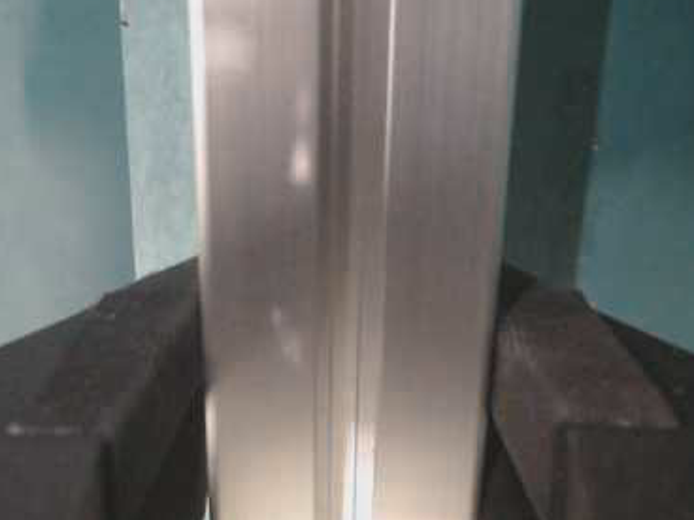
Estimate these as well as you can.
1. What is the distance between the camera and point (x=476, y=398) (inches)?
4.7 inches
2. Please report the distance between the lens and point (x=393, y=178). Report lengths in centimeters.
11.2 centimeters
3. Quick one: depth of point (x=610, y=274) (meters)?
0.186 meters
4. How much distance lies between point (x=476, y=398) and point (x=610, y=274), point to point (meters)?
0.072 meters
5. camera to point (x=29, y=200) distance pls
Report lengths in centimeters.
17.9 centimeters
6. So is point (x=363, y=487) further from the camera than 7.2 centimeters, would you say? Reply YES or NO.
YES
